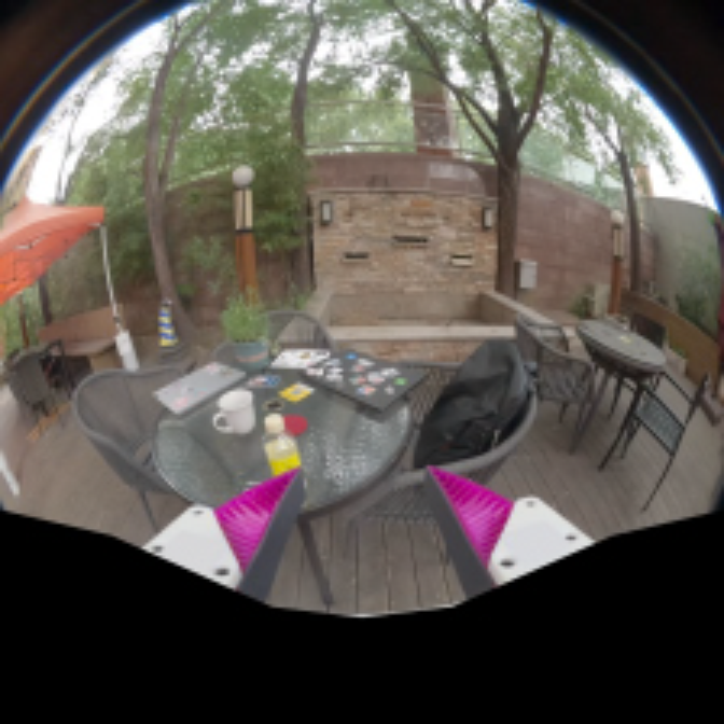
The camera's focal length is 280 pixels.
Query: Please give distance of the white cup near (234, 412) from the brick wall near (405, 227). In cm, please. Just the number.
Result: 341.7
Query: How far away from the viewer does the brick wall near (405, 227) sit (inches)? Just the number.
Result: 132.4
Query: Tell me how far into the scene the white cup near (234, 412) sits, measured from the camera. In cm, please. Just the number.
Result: 61.7
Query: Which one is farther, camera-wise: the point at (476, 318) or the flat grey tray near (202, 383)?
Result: point at (476, 318)
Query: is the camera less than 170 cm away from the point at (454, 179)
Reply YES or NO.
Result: NO
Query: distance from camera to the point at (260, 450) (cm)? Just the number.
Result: 62.0
